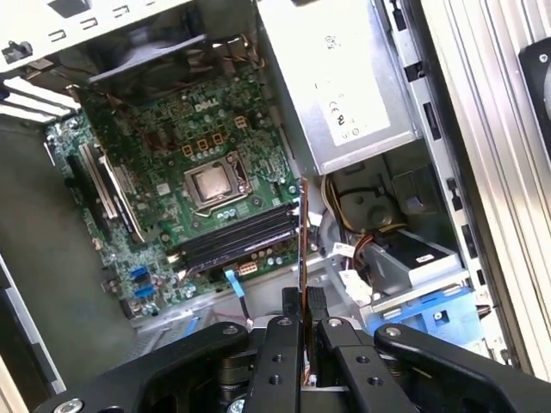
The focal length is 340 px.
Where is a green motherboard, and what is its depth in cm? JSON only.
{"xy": [195, 159], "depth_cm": 38.5}
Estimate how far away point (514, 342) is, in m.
0.253
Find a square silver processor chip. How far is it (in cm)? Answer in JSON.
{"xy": [217, 184], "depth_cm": 38.5}
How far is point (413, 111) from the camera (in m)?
0.242
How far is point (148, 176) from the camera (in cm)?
38.9
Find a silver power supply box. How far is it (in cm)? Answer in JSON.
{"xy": [337, 83], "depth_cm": 24.2}
